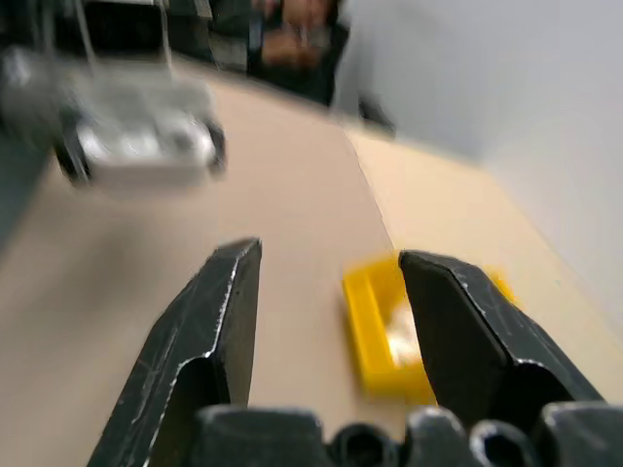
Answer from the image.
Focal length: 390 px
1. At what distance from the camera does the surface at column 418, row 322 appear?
9.0 cm.
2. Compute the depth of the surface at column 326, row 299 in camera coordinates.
35.8 cm.
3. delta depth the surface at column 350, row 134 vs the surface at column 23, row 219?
39.2 cm.
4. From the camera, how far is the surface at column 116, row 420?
5.5 cm.
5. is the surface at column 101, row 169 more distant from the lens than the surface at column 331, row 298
No.
